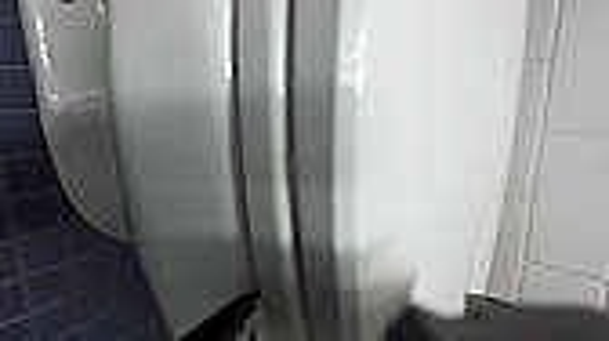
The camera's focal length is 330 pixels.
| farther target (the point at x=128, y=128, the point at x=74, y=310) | the point at x=74, y=310 |
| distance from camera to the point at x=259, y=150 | 4.0 inches |
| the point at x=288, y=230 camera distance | 4.2 inches |
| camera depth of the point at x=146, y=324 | 21.4 inches |
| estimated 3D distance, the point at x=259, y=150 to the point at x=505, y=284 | 16.8 inches |
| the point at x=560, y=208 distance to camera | 14.1 inches |
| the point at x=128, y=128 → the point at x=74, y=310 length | 18.4 inches |
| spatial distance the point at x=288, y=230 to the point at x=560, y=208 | 15.3 inches |
